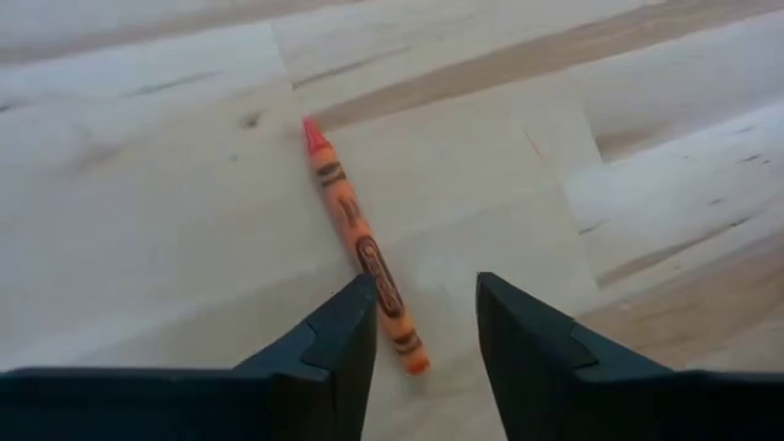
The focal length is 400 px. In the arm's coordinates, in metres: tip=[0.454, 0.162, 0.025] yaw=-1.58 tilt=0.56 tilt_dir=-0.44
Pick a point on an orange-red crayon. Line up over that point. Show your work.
Orange-red crayon: pixel (352, 226)
Where the gripper would land: (403, 291)
Gap right in the picture ~ -0.018 m
Gap up in the picture ~ 0.023 m
Picture right, in the arm's axes = (cos(yaw), sin(yaw)) = (cos(-1.58), sin(-1.58)) = (-0.009, -1.000)
Picture up, in the arm's axes = (-sin(yaw), cos(yaw)) = (1.000, -0.009)
Move = gap right * picture right + gap up * picture up = -0.018 * (-0.009, -1.000) + 0.023 * (1.000, -0.009) = (0.023, 0.018) m
New position = tip + move = (0.454, 0.162) + (0.023, 0.018) = (0.477, 0.180) m
Length of the move = sqrt(0.023**2 + 0.018**2) = 0.029 m
Lined up to begin with (within 0.02 m)? 0.029 >= 0.02, so no
